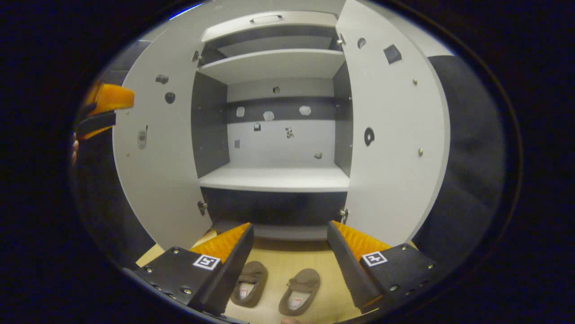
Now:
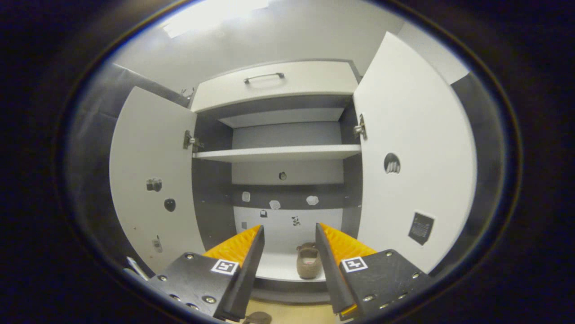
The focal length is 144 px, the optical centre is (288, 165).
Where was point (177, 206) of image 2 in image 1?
[175, 101]
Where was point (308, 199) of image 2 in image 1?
[301, 109]
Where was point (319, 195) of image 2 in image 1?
[311, 105]
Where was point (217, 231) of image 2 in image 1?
[211, 144]
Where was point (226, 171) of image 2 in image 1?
[222, 93]
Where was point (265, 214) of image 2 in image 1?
[258, 127]
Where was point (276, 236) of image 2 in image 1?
[270, 151]
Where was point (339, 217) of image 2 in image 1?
[332, 131]
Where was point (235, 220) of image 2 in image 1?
[228, 140]
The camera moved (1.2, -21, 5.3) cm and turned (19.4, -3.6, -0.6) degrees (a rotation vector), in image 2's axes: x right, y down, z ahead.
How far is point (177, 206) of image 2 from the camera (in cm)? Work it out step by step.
Match in image 1: (175, 101)
Lens distortion: too large to triangulate
Depth by eye ≈ 28.1 cm
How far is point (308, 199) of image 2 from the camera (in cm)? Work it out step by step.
Match in image 1: (301, 109)
Lens distortion: too large to triangulate
Depth by eye ≈ 56.7 cm
